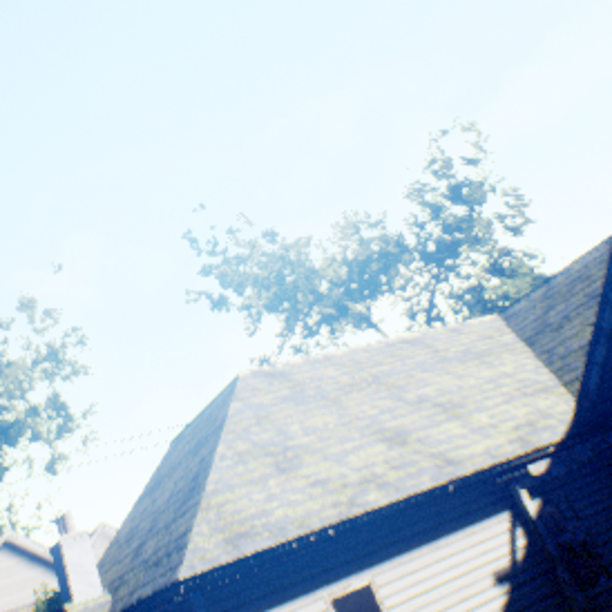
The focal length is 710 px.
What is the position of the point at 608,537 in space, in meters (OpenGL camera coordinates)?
(5.65, -4.29, -15.91)

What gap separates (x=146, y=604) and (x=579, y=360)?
12134 mm

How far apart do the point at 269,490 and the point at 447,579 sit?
331cm

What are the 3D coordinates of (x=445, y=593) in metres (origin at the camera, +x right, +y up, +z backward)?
(2.17, -4.70, -13.54)

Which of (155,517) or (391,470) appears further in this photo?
(155,517)

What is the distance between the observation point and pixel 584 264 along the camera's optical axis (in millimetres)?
22024

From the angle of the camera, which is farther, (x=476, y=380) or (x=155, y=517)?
(x=476, y=380)

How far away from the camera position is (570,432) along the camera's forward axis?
16.5 meters

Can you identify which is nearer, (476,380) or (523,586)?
(523,586)

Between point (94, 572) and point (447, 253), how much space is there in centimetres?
2980

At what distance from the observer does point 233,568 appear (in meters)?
11.4

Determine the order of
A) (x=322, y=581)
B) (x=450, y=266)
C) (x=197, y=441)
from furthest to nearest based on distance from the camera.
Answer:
1. (x=450, y=266)
2. (x=197, y=441)
3. (x=322, y=581)

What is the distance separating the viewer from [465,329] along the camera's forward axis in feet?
77.8

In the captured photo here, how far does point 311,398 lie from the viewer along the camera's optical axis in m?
17.9

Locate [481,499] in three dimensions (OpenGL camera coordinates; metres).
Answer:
(3.10, -3.47, -14.85)

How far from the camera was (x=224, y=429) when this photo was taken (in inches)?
634

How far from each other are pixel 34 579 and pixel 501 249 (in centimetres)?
4000

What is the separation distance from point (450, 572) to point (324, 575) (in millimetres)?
2453

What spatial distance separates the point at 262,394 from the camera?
18133mm

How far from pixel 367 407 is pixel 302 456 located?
295 cm

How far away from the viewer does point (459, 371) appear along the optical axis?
1994 centimetres

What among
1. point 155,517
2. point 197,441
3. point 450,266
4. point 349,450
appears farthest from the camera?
point 450,266

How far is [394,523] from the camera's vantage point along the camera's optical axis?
13.7 metres
